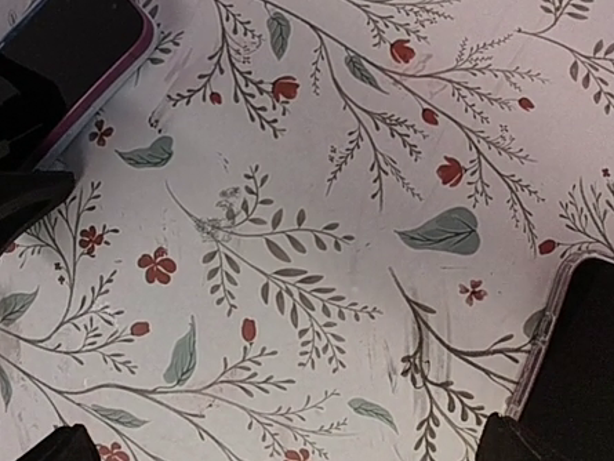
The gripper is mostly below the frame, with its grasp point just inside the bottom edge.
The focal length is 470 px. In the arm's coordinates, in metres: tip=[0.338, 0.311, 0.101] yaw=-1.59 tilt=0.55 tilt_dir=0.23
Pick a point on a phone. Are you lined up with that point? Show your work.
Phone: pixel (84, 39)
Going straight down, the gripper lands at: (317, 364)
Error right in the picture ≈ -0.094 m
Error up in the picture ≈ 0.137 m
Picture right, in the arm's axes = (cos(yaw), sin(yaw)) = (cos(-1.59), sin(-1.59)) = (-0.019, -1.000)
Picture up, in the arm's axes = (-sin(yaw), cos(yaw)) = (1.000, -0.019)
Move = error right × picture right + error up × picture up = -0.094 × (-0.019, -1.000) + 0.137 × (1.000, -0.019) = (0.139, 0.091) m
New position = tip + move = (0.338, 0.311) + (0.139, 0.091) = (0.477, 0.402) m
Distance to move = √(0.139² + 0.091²) = 0.166 m
Lined up (within 0.02 m)? 0.166 ≥ 0.02, so no
